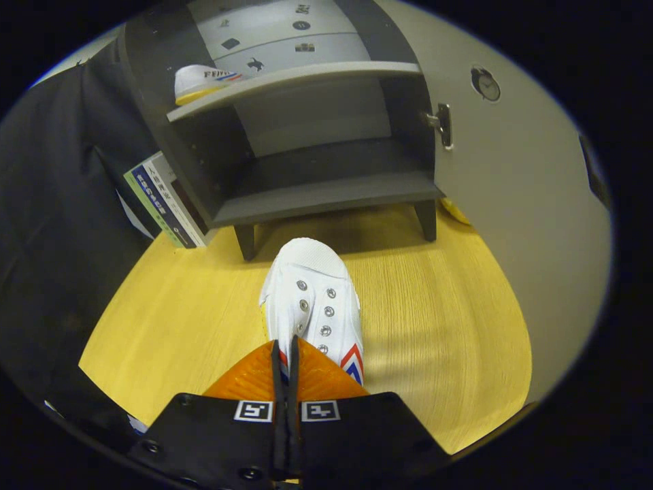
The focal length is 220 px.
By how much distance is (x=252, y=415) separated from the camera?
0.054m

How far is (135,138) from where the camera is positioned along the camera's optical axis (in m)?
0.401

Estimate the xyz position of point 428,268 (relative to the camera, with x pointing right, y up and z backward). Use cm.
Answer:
(15.6, -3.8, -31.4)

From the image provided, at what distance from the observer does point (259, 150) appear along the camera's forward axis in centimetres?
48.9

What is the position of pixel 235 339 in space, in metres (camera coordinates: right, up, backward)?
(-0.124, -0.152, -0.267)

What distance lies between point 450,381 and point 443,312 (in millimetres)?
106

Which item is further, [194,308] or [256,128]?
[256,128]

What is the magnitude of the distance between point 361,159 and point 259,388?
0.395 metres

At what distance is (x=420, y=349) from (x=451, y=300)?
3.54 inches

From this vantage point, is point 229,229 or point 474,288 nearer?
point 474,288

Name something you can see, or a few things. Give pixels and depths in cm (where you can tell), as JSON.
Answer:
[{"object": "wooden floor", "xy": [440, 327], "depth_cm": 24.1}, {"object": "grey shoe cabinet", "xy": [311, 150], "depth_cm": 45.2}, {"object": "white lace-less sneaker", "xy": [313, 299]}]

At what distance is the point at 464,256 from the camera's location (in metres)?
0.317

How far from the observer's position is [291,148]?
49.1 cm

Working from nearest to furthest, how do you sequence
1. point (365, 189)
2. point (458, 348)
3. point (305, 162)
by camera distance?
point (458, 348), point (365, 189), point (305, 162)

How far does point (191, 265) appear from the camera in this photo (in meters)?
0.398

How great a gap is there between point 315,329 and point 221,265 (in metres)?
0.303

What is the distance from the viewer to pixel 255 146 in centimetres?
48.1

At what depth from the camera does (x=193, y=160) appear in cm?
25.5
